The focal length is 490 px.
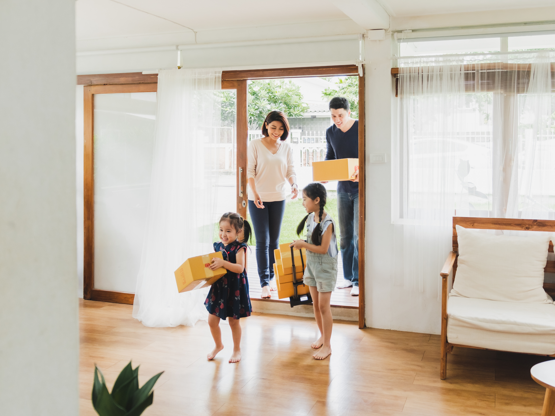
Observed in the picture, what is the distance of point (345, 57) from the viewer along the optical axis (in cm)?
376

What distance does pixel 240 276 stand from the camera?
3.16m

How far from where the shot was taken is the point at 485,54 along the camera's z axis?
3365 millimetres

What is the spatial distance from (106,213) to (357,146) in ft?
7.93

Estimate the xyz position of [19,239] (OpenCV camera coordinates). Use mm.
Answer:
(-428, 52, 821)

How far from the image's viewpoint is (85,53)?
181 inches

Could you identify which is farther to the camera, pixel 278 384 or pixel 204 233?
pixel 204 233

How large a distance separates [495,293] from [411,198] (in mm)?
901

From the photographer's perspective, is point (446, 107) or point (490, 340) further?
point (446, 107)

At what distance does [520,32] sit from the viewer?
3.37 metres

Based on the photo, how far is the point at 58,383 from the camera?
2.90 ft

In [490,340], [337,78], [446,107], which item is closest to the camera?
[490,340]

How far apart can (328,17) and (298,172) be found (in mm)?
4468

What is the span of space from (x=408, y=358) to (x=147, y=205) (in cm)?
254

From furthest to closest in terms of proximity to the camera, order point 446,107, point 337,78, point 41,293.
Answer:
point 337,78 → point 446,107 → point 41,293

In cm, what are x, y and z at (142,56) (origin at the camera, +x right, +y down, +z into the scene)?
(-121, -136, 439)

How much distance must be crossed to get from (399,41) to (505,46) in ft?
2.45

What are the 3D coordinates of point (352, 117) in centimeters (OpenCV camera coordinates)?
(124, -150, 801)

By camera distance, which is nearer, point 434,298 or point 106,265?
point 434,298

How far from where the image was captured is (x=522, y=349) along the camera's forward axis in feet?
8.83

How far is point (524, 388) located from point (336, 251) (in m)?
1.35

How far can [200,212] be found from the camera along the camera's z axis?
13.5 feet

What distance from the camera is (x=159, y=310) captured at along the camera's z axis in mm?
4025
